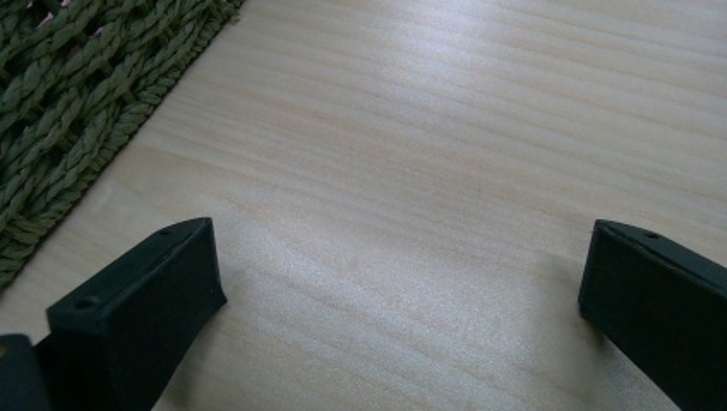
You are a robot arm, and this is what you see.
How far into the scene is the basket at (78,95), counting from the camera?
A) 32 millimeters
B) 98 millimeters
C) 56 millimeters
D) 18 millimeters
B) 98 millimeters
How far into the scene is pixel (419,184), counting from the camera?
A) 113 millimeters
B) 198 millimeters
A) 113 millimeters
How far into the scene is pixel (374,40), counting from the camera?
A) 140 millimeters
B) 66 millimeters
A) 140 millimeters
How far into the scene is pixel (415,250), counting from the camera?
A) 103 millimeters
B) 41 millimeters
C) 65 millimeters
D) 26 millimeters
A) 103 millimeters
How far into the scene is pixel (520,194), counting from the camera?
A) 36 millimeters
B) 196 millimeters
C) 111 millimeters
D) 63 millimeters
C) 111 millimeters
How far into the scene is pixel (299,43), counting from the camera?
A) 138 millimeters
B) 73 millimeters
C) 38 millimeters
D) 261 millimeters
A) 138 millimeters
